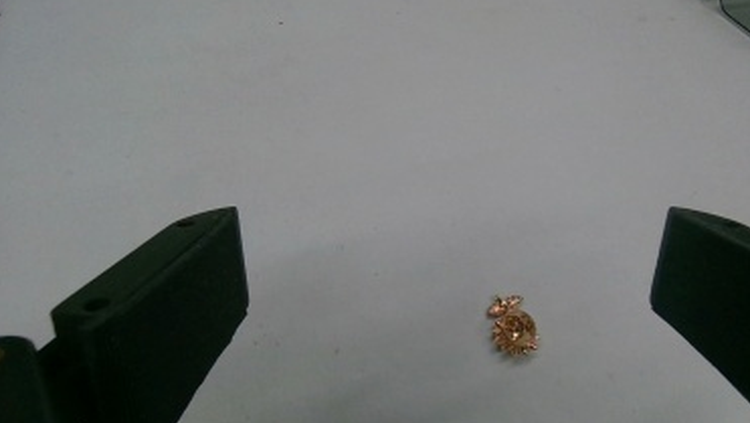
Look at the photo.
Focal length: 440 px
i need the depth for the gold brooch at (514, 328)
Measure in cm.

Approximately 14.3 cm

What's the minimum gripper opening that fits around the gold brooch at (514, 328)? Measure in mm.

Approximately 14 mm

